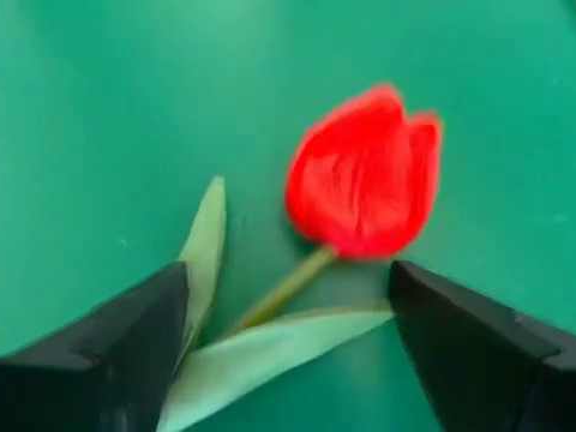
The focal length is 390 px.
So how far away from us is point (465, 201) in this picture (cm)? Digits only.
12.5
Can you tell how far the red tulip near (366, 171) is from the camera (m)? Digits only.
0.113
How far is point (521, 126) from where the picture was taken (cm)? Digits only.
13.4
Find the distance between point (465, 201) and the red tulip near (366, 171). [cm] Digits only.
3.5
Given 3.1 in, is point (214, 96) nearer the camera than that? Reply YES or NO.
NO
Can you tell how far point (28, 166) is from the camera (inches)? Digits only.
5.0
